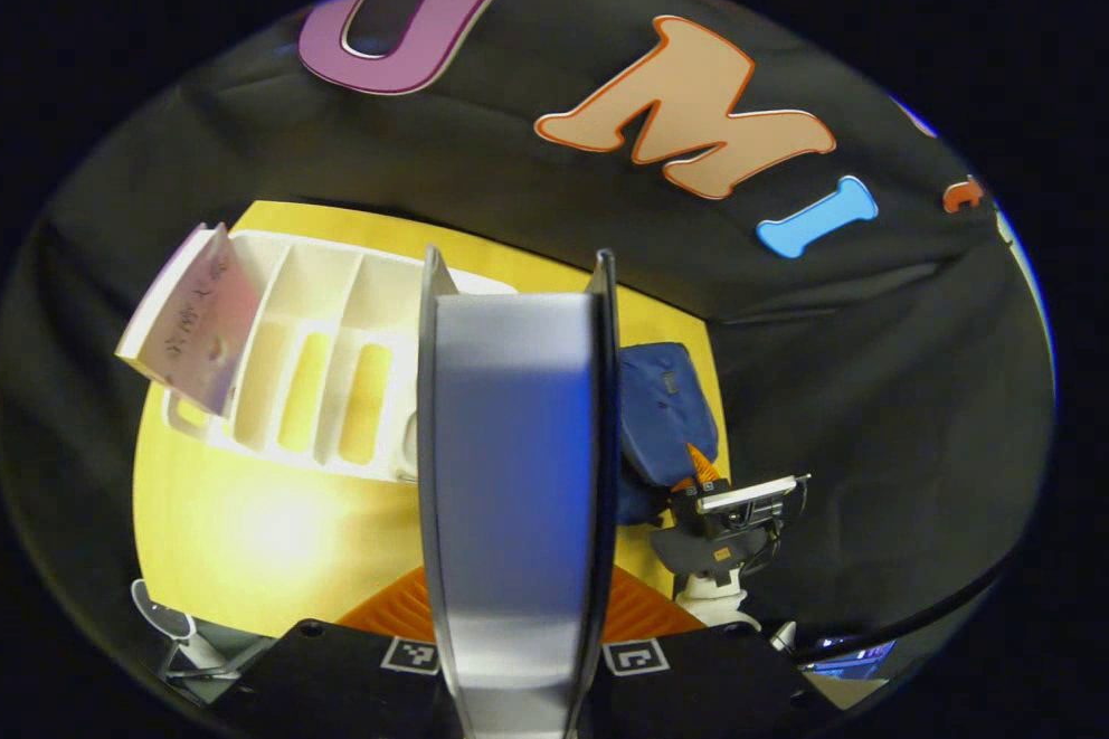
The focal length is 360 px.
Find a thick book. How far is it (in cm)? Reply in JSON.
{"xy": [517, 476], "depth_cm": 6.6}
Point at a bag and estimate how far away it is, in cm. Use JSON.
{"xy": [662, 409], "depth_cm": 55.9}
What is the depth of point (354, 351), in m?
0.448
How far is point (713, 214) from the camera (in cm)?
42.8
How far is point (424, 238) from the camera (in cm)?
53.1
